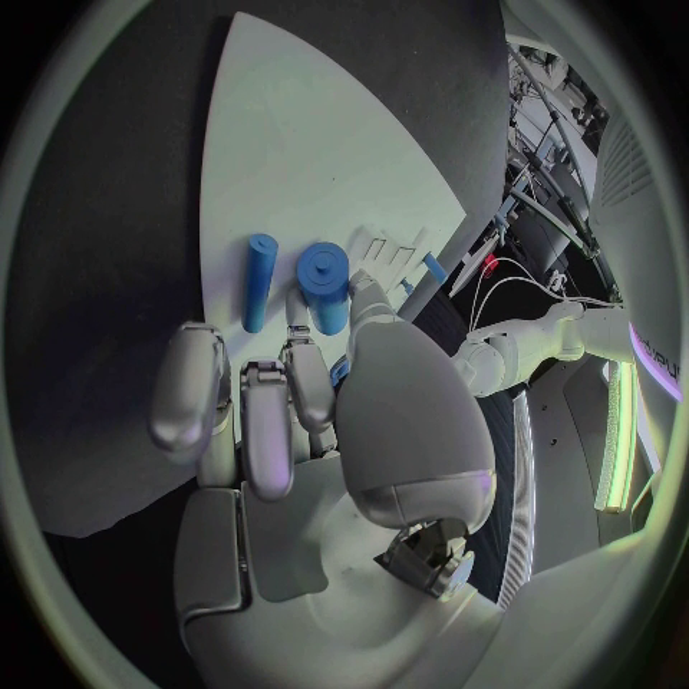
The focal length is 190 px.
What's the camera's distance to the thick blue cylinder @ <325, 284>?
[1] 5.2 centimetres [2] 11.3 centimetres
[2] 11.3 centimetres
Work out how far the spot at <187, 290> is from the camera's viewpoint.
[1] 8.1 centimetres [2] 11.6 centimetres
[1] 8.1 centimetres
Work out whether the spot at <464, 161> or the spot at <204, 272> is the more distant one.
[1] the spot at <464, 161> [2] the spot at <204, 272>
[1] the spot at <464, 161>
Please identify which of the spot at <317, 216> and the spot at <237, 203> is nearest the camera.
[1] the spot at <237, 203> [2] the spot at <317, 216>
[1] the spot at <237, 203>
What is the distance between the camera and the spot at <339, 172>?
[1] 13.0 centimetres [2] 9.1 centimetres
[2] 9.1 centimetres
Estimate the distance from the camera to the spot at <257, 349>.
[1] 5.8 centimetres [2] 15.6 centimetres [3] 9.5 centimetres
[2] 15.6 centimetres
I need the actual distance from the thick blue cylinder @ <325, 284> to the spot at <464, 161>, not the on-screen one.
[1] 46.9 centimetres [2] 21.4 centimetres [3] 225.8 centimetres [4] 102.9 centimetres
[2] 21.4 centimetres
